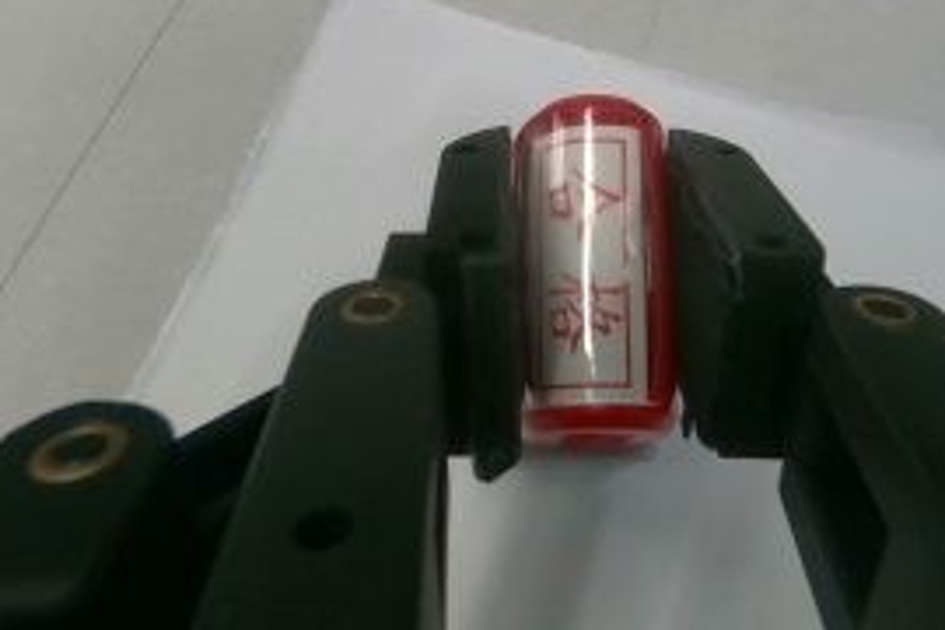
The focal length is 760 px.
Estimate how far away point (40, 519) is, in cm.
5.6
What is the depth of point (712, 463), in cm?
12.8
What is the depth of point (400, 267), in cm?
9.5
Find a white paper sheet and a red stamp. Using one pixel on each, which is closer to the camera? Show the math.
White paper sheet: at (883, 239), depth ~ 13.8 cm
Red stamp: at (589, 271), depth ~ 9.7 cm
Depths: 9.7 < 13.8
Closer to the camera: red stamp
